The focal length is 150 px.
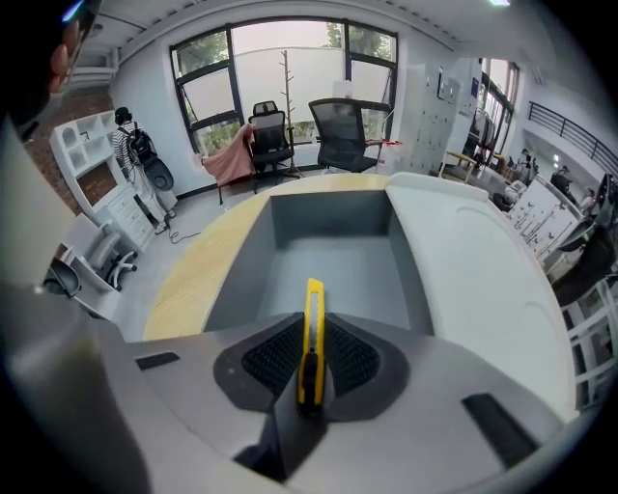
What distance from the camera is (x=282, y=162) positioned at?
2116mm

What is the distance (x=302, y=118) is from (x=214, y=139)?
1.53 m

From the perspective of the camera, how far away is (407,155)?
2057 mm

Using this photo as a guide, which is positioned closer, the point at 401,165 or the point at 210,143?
the point at 210,143

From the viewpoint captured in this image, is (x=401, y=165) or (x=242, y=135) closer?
(x=242, y=135)

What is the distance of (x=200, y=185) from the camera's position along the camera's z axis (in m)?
2.13

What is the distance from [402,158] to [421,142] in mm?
462

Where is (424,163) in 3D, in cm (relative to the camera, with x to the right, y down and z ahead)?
(205.8, -145.6, 207.5)

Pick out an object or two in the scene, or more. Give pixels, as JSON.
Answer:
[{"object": "lid", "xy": [463, 265]}, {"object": "knife", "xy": [311, 333]}, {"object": "bare grey box floor", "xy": [333, 265]}]

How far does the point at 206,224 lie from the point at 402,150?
3.29m

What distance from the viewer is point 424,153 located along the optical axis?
193.9 centimetres

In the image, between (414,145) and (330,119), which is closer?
(330,119)

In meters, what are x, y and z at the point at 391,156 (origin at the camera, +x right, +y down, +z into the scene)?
(1.345, -1.456, 2.067)

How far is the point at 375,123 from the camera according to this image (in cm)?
218.0

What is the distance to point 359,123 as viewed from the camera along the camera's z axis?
854 millimetres

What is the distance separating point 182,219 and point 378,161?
8.558 ft

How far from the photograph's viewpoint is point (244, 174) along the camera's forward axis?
5.366 ft

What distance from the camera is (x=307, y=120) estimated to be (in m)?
2.05
